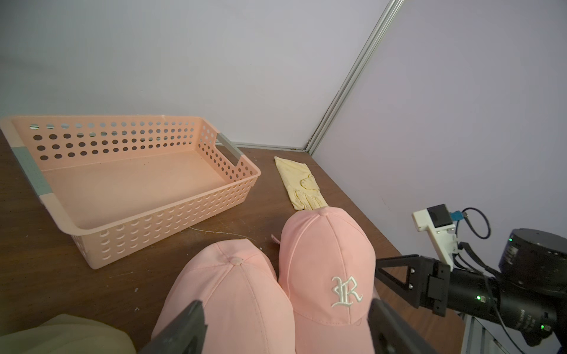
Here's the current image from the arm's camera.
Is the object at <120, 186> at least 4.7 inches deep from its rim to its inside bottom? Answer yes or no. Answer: no
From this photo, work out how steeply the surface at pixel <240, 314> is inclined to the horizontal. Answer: 9°
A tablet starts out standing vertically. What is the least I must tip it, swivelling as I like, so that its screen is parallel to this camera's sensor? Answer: 29°
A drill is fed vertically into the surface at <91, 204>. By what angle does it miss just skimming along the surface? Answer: 89°
